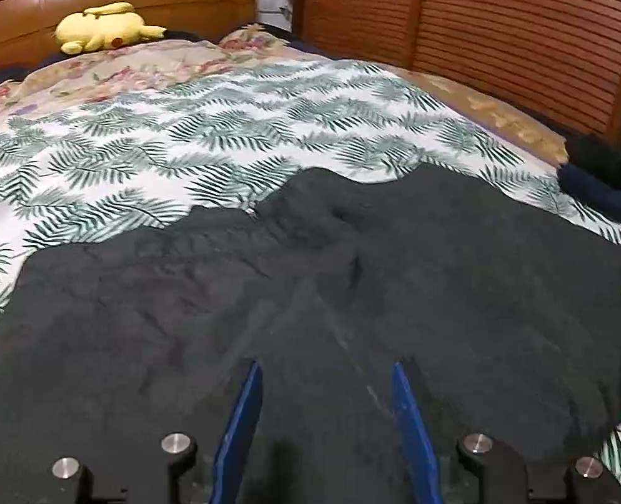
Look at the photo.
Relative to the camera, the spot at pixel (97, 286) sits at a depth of 9.5 in.
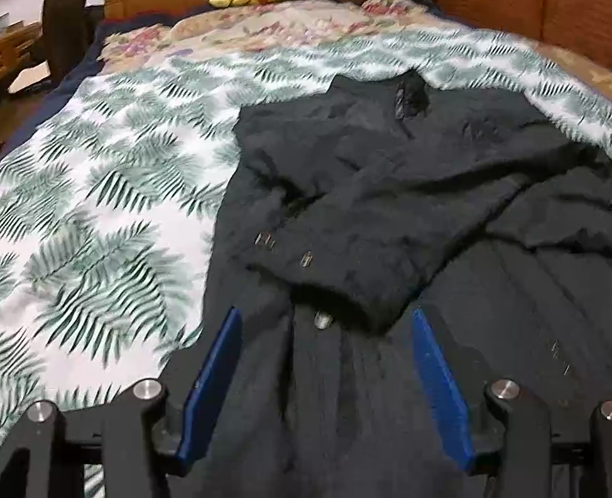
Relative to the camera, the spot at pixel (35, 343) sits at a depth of 10.3 in.
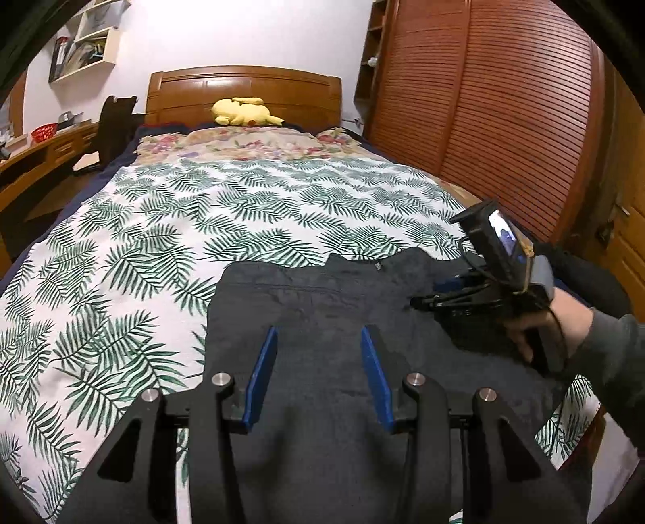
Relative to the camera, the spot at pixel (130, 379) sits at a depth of 7.0 in.
